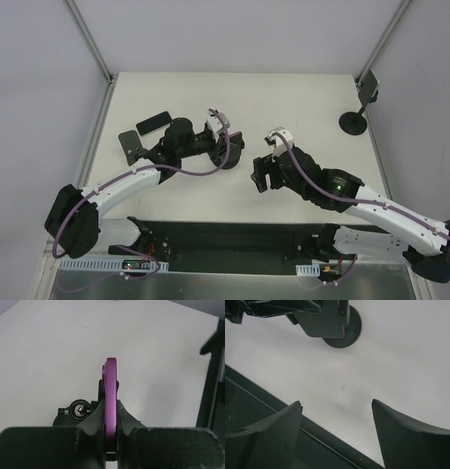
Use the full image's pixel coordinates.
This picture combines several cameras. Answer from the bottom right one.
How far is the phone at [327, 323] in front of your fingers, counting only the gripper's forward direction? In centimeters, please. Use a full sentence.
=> The axial distance from the jaws to the phone at [327, 323] is 12.7 centimeters.
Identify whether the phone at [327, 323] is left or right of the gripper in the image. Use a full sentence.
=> Horizontally, the phone at [327, 323] is offset from the gripper to the left.
